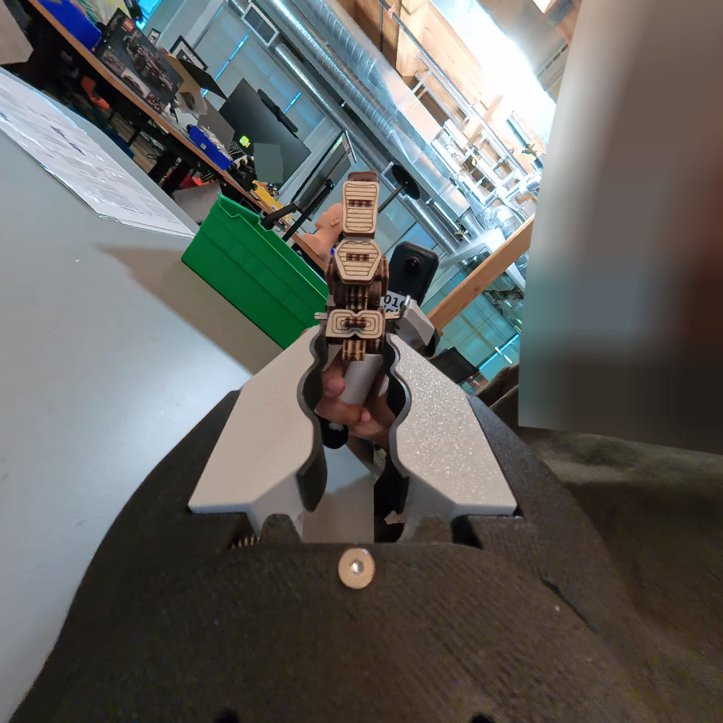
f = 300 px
> Where along the depth axis is the point at <480, 213>, counting from the camera in mm? Reply in plain English.
Estimated at 4344 mm.
> Estimate how far from the lens the point at <349, 281> is. I need it in mm. Reply in plain English.
Looks like 126 mm.
> What distance is the point at <331, 424> from the camera at in mm? Reply in plain English.
It's about 271 mm away.
> From where this photo was taken, how far away is the point at <127, 264> in mm? Reply in plain English.
About 305 mm.
> So how far is the point at <461, 455> from the point at <331, 424> in mm? Reply in plain English.
Looks like 206 mm.
> nearer the camera? the point at <435, 337> or the point at <550, 443>
Reply in plain English.
Closer: the point at <435, 337>
> How far does the point at <461, 455> lie from the point of view of this shot in mm? Reply in plain English.
It's about 75 mm away.
